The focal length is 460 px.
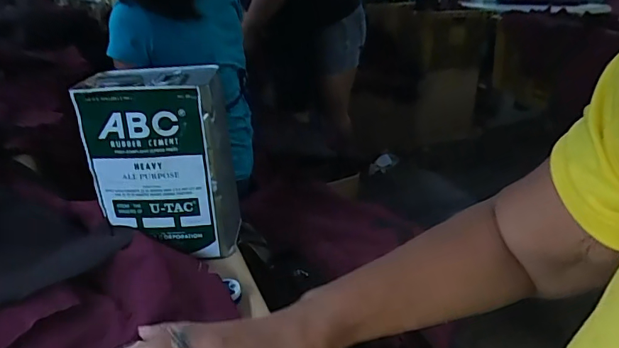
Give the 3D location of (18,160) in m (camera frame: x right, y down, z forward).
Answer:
(-0.438, -0.020, 0.689)

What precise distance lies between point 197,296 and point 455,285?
283 millimetres

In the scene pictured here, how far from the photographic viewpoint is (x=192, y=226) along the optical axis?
571mm

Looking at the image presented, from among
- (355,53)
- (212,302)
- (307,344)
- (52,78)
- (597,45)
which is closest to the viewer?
(307,344)

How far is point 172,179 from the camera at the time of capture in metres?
0.55

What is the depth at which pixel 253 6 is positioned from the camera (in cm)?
144.0

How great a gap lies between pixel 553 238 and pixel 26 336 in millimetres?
421

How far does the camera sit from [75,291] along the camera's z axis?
449 millimetres

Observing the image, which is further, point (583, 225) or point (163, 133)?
point (163, 133)

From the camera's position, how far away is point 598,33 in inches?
58.06

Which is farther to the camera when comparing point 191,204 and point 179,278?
point 191,204

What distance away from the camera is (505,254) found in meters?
0.34

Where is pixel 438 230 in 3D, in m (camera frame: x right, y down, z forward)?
(0.103, 0.045, 0.366)

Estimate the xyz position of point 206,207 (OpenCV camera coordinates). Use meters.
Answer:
(-0.127, 0.040, 0.562)

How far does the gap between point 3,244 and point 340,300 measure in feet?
1.44

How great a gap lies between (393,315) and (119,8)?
853 mm

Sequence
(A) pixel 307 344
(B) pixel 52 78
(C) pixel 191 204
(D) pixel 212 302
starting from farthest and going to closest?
1. (B) pixel 52 78
2. (C) pixel 191 204
3. (D) pixel 212 302
4. (A) pixel 307 344

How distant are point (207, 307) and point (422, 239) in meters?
0.26

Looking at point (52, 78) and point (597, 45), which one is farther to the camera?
point (597, 45)

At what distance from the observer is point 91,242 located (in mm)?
571

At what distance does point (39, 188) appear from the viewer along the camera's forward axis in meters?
0.65

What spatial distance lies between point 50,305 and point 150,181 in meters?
0.17

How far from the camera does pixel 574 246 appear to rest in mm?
278
